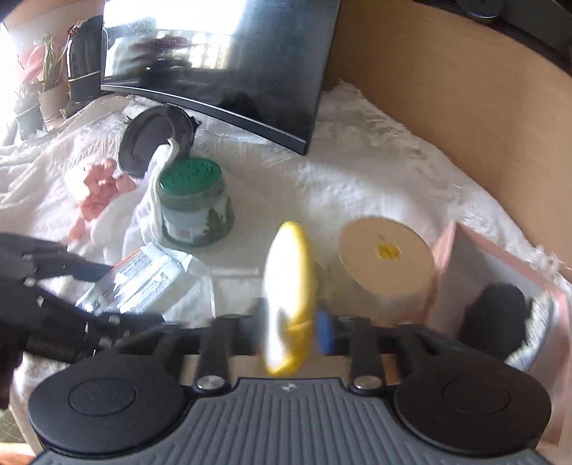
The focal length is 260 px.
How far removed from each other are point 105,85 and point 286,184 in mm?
657

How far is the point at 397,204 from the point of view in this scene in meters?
0.291

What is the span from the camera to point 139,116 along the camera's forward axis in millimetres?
303

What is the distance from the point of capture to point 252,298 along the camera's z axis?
24.4 centimetres

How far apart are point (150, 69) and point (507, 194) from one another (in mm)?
629

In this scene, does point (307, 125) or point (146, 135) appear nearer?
point (307, 125)

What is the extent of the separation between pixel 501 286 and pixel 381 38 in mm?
326

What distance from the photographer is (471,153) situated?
27.4 cm

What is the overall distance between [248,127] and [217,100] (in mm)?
71

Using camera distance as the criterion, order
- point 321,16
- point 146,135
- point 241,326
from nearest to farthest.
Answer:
point 241,326 → point 321,16 → point 146,135

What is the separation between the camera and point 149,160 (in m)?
0.299

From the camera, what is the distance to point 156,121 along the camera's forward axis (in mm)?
301

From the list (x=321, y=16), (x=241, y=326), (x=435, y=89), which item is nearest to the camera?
(x=241, y=326)

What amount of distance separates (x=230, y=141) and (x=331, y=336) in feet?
1.007

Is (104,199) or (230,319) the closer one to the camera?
(230,319)

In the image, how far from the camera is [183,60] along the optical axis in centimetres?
32.3

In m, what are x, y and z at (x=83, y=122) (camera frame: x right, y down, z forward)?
(-0.429, -0.245, 0.387)

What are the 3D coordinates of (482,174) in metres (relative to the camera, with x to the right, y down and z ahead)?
(0.252, -0.088, 0.277)

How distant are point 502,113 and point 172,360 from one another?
14.77 inches

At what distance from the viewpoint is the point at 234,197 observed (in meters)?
0.325

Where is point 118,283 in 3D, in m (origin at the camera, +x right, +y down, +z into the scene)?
(-0.138, 0.035, 0.181)

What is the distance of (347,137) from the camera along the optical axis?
0.315 metres

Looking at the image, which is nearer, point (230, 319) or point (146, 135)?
point (230, 319)
